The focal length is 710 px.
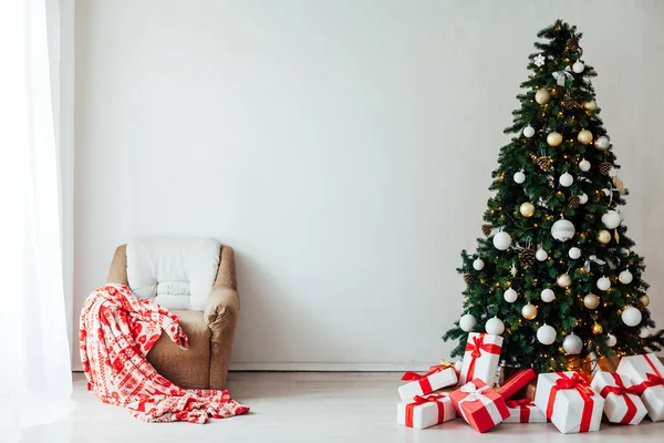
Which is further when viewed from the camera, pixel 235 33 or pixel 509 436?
pixel 235 33

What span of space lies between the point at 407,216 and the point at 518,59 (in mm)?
1332

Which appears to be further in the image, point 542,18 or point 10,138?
point 542,18

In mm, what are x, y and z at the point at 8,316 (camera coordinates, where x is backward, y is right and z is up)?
(-3400, -1556, -455)

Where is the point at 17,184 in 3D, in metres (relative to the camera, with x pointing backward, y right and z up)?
(-3.47, -1.55, 0.18)

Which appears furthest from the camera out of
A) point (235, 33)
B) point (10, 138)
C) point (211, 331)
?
point (235, 33)

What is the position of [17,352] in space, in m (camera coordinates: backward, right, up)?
(-3.47, -1.55, -0.64)

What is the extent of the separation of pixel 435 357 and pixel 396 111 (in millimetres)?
1726

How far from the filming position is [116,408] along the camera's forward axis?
381 centimetres

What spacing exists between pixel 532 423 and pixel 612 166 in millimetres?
1475

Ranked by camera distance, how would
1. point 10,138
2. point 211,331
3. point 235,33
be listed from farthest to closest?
1. point 235,33
2. point 211,331
3. point 10,138

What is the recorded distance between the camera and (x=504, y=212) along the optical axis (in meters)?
3.99

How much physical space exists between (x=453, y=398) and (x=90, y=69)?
125 inches

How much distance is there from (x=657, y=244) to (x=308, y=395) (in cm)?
275

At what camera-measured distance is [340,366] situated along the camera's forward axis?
4.88 m

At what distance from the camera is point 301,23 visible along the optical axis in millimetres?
4820

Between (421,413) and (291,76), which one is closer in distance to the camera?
(421,413)

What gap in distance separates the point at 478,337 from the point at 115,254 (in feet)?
7.88

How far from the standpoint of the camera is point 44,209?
374 cm

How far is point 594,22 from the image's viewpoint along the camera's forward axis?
16.3 feet

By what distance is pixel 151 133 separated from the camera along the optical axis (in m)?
4.80

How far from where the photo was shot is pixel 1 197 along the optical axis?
3.37 metres

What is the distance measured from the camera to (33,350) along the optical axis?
3688 mm
